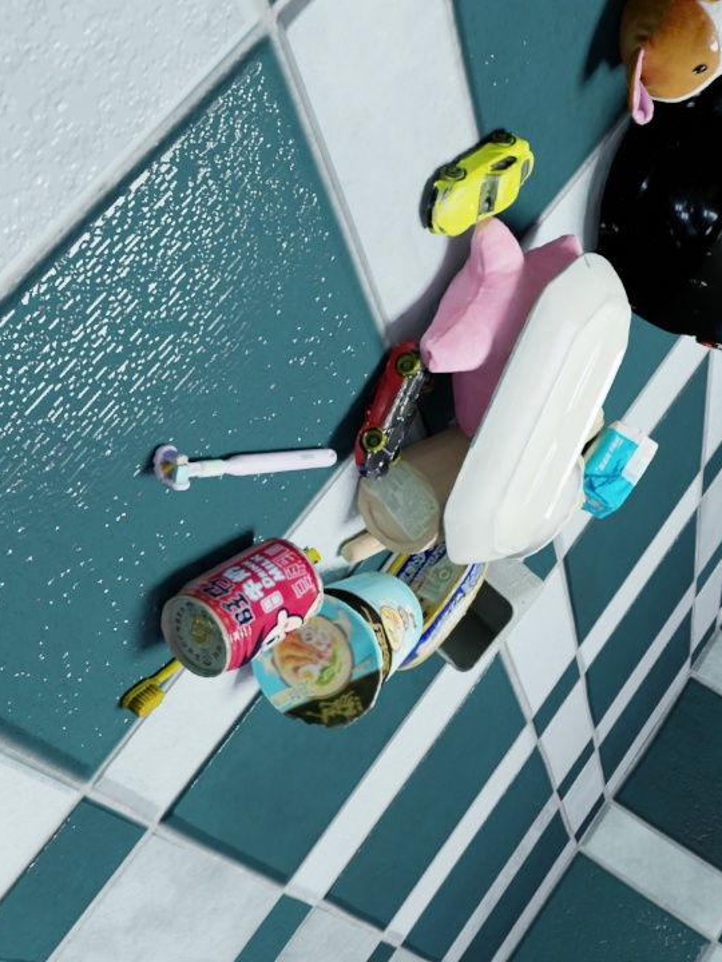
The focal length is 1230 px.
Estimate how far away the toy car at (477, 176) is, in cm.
85.9
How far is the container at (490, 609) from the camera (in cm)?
118.9
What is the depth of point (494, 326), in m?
0.908
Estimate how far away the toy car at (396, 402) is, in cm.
90.6
